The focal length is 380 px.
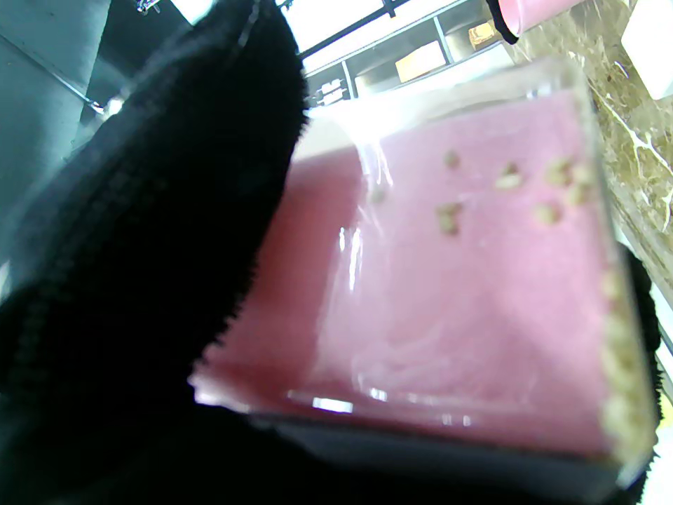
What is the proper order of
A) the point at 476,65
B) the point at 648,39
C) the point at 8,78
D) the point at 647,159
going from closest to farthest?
the point at 648,39 → the point at 647,159 → the point at 476,65 → the point at 8,78

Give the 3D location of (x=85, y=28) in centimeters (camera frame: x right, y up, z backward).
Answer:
(-142.1, 126.9, -224.1)

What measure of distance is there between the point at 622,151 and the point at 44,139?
249.7cm

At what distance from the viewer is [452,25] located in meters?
0.926

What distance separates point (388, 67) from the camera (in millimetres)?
974

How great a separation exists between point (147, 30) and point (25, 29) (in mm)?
660

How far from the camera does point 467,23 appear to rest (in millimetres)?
911

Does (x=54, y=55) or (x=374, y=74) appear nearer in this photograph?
(x=374, y=74)

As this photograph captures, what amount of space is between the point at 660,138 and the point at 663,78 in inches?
3.56

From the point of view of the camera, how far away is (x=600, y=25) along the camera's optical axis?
33.5cm

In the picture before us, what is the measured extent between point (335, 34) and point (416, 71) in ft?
0.869

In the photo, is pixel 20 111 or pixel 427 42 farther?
pixel 20 111

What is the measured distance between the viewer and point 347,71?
39.67 inches

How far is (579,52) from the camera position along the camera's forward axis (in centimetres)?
39.6

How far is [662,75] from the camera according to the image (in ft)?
0.813

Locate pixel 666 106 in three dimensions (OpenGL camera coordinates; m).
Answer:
(0.263, 0.116, -0.291)

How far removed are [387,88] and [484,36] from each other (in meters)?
0.252

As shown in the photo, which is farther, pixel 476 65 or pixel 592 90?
pixel 476 65

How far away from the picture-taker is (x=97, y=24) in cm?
228.5

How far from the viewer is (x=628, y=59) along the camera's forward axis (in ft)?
1.033

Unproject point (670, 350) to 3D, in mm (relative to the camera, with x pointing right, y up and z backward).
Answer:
(396, -116, -429)

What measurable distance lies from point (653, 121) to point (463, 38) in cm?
72.3

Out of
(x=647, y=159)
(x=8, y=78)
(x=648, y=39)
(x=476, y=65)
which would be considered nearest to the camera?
(x=648, y=39)
